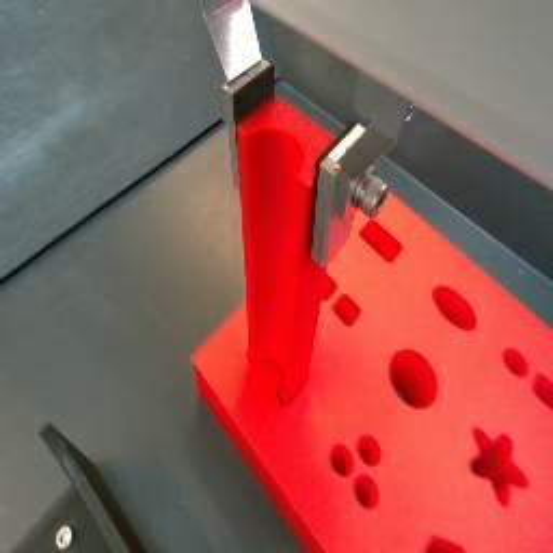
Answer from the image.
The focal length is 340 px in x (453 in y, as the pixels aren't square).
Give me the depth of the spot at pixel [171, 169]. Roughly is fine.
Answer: 16 in
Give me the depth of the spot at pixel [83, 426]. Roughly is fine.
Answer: 10 in
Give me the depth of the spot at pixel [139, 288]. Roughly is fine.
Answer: 13 in
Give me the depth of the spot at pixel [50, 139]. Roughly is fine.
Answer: 13 in
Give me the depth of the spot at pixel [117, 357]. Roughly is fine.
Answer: 11 in
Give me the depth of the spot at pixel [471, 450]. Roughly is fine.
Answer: 9 in
